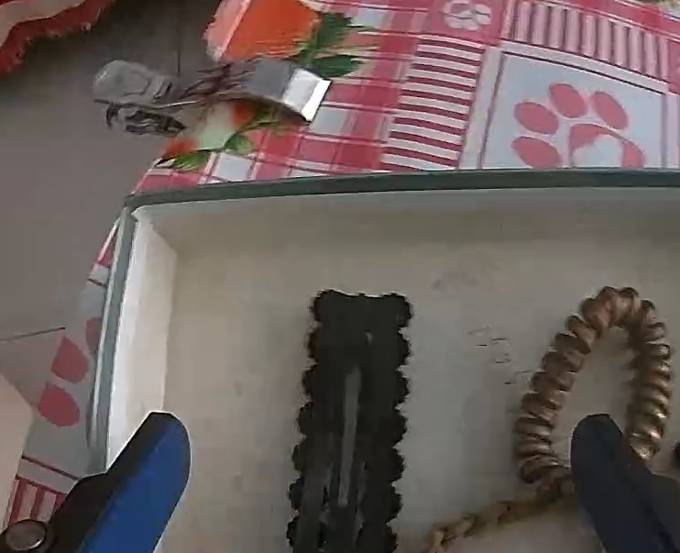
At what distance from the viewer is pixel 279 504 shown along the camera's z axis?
14.4 cm

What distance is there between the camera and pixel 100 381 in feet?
0.431

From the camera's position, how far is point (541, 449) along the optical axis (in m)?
0.134

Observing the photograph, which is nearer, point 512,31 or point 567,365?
point 567,365

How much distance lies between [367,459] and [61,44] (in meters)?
1.058

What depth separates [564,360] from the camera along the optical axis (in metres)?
0.137

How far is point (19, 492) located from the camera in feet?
0.470

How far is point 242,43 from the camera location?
0.201 m

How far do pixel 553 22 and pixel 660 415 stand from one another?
15.1 centimetres

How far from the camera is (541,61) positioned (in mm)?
187

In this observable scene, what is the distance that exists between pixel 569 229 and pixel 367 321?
0.208ft

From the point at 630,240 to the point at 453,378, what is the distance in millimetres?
68

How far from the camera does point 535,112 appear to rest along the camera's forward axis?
0.180 meters

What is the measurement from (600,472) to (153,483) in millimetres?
80

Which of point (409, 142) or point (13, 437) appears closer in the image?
point (409, 142)

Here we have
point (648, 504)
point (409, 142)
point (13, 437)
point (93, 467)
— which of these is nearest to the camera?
point (648, 504)

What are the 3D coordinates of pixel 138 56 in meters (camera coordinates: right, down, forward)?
(-0.350, -0.374, 0.876)

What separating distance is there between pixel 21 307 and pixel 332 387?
0.799m

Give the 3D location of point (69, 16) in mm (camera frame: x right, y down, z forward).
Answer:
(-453, -422, 784)

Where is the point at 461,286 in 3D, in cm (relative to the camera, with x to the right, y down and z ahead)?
(3.4, 0.3, 15.7)

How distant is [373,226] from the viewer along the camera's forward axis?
0.154 meters

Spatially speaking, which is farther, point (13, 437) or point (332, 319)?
point (13, 437)

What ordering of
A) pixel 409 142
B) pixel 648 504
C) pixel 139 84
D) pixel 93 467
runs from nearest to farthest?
pixel 648 504 → pixel 93 467 → pixel 409 142 → pixel 139 84
